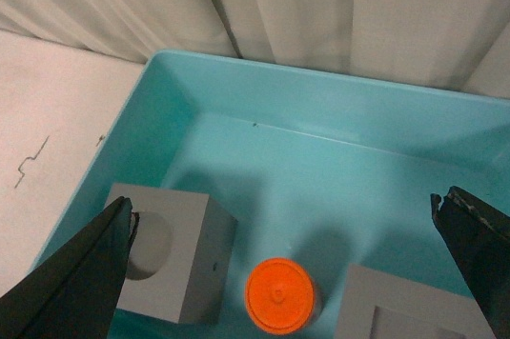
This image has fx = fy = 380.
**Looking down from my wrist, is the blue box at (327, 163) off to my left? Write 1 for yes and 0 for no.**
0

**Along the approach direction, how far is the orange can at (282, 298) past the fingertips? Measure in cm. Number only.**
8

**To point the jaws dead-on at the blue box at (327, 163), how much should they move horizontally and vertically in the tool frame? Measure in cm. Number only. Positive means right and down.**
[+7, +15]

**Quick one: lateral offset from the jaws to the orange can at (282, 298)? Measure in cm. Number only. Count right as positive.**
+2

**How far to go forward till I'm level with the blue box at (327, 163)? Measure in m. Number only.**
0.22

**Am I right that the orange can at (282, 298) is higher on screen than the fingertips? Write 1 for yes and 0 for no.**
0

